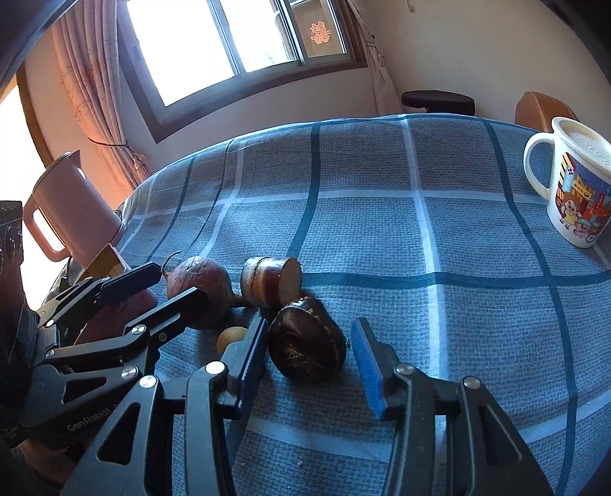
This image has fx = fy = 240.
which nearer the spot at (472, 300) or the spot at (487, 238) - The spot at (472, 300).
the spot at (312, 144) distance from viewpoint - 24 cm.
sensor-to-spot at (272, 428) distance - 10 cm.
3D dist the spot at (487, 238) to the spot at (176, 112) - 132 cm.
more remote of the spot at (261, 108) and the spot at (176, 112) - The spot at (261, 108).
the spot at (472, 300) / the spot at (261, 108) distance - 143 cm.
